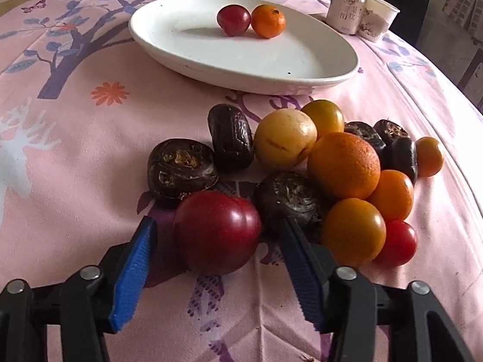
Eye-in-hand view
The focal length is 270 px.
<question>If the white plate at (176, 29) stays put, does the small red tomato at (217, 229) need a nudge closer to the camera or farther from the camera to meet it?</question>
<answer>farther</answer>
<question>In the frame, is the white plate at (176, 29) to the right or to the left of the paper cup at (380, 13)?</question>
<answer>left</answer>
<question>To get to the yellow fruit at (286, 136), what vertical direction in the photo does the white plate at (176, 29) need to move in?</question>
<answer>down</answer>
<question>The small red tomato at (217, 229) stays where it is. Does the yellow fruit at (286, 136) need to move up or down in the image to get there?</question>
<answer>down</answer>
<question>Direction in the image for moving the yellow fruit at (286, 136) to the paper cup? Answer up or down.</question>
<answer>up</answer>
<question>Is the yellow fruit at (286, 136) found to the left or right of the paper cup in this wrist-cam image?</question>
<answer>left</answer>
<question>Moving the paper cup toward the small red tomato at (217, 229): is that a move to the left or to the right in this view?</question>
<answer>left</answer>
